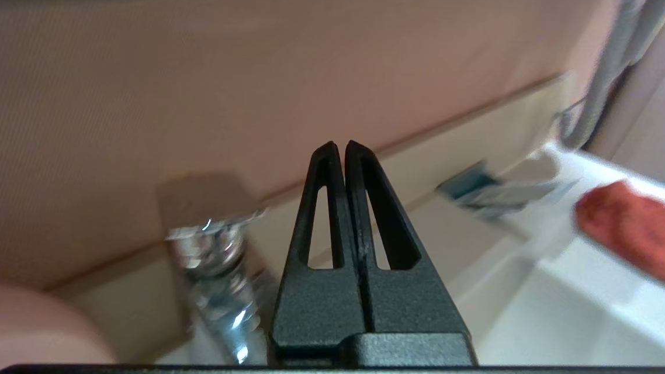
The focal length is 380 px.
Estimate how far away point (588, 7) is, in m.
0.484
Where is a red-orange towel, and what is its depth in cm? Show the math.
Position in the image: (625, 219)
Edges: (621, 256), (656, 200)
Size in pixels = √((656 − 621)² + (256 − 200)²) = 66 px
Actual size ≈ 8.0 cm
Depth = focal length × actual size / size in pixels = 380 × 8.0 / 66 = 46.1 cm
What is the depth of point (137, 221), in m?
0.243
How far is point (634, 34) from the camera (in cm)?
40.3
